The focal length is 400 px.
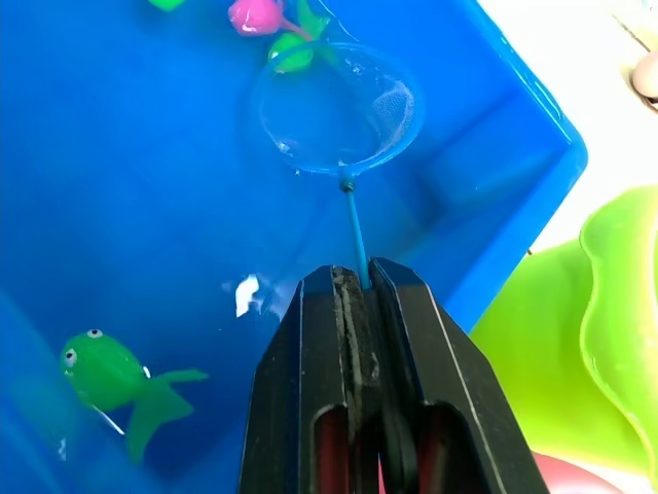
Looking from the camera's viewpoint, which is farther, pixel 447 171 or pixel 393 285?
pixel 447 171

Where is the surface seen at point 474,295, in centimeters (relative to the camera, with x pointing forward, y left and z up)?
(12.6, -4.6, -1.6)

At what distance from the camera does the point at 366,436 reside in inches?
2.41

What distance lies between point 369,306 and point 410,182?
0.135 m

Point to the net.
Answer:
(339,109)

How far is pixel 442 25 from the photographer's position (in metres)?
0.169

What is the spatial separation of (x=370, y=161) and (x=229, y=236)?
0.062 metres

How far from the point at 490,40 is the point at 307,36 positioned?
79 millimetres

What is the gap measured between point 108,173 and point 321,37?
10.9cm

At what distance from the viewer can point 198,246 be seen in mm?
153

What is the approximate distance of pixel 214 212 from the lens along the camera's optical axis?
15.9cm

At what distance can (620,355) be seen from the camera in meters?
0.113

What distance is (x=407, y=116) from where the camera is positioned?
164 millimetres

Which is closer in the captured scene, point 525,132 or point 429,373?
point 429,373

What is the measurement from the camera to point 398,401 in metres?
0.061

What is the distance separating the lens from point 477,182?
0.624ft

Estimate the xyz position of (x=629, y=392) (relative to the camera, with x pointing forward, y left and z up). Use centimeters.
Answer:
(11.0, -8.4, -4.2)

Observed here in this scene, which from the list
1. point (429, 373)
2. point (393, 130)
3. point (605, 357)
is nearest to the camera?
point (429, 373)
